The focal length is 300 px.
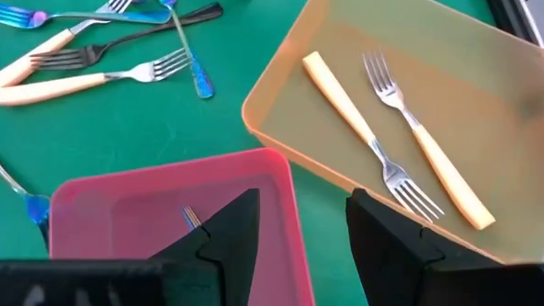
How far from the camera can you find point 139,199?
29.2 centimetres

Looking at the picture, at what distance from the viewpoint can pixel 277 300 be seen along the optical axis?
270 millimetres

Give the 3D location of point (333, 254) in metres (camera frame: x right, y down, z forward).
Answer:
(0.058, 0.095, 0.280)

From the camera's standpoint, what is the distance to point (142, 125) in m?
0.313

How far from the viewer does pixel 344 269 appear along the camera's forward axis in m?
0.276

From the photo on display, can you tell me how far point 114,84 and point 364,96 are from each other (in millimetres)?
270

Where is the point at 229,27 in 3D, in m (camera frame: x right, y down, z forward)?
(-0.049, -0.143, 0.338)

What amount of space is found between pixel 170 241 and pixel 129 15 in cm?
25.7

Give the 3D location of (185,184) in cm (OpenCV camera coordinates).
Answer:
(-8.4, 3.0, 29.2)

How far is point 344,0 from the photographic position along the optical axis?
0.311m

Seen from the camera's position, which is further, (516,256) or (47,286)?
(516,256)

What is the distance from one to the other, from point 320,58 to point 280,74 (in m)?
0.048

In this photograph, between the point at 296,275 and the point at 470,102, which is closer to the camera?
the point at 296,275

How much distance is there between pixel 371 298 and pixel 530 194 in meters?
0.297

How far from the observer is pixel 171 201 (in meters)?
0.292

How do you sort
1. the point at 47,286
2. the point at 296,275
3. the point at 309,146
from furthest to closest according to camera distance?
the point at 309,146 → the point at 296,275 → the point at 47,286

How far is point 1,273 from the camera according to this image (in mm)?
35

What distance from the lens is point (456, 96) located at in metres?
0.313

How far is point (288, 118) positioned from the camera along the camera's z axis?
1.020 feet

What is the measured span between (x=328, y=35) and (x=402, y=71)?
91 millimetres

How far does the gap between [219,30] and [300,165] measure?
0.179 m

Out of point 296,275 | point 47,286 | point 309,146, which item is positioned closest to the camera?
point 47,286

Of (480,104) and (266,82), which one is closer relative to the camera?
(266,82)
